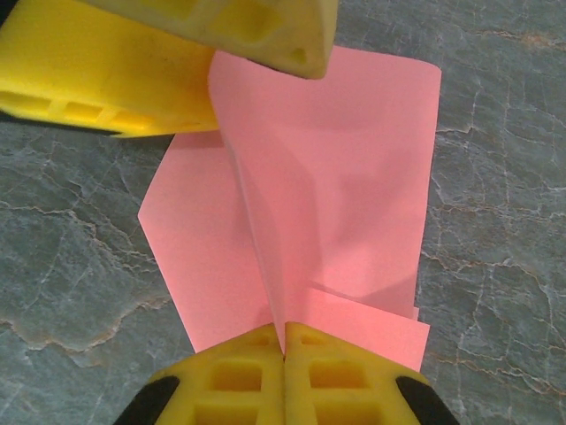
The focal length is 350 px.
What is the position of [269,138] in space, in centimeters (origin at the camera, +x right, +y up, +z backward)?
(-0.7, 2.7, -13.2)

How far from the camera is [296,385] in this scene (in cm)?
6.1

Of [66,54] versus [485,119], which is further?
[485,119]

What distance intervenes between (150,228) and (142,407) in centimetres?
7.2

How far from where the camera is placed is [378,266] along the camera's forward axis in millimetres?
119

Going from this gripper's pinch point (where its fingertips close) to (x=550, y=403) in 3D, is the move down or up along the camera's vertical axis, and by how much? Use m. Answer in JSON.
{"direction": "down", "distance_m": 0.027}

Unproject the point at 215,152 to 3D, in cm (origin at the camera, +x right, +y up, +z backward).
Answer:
(-2.7, 2.1, -13.0)

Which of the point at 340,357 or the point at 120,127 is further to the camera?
the point at 120,127

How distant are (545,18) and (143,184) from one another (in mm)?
218

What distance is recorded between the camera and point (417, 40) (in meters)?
0.17

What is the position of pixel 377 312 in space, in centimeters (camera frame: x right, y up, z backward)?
(3.0, -3.4, -11.3)

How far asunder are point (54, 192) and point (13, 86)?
5.9 cm

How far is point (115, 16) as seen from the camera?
8.5 centimetres

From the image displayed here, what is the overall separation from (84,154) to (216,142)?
49 millimetres

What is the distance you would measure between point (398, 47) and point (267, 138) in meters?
0.09

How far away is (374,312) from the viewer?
0.370 ft

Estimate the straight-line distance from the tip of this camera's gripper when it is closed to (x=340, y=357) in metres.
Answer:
0.03

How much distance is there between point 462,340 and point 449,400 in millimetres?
19

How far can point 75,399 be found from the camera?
98 mm

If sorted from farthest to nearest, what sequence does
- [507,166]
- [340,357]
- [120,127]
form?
[507,166]
[120,127]
[340,357]

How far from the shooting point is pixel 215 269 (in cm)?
11.4

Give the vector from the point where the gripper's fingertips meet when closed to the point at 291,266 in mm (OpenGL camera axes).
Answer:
(1, 16, -23)

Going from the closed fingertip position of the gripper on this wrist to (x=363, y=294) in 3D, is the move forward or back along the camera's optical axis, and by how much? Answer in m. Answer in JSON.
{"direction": "forward", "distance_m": 0.022}

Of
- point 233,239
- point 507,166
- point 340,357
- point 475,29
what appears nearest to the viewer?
point 340,357

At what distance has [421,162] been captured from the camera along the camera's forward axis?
0.454 ft

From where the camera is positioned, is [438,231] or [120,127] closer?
[120,127]

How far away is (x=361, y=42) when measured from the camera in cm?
16.3
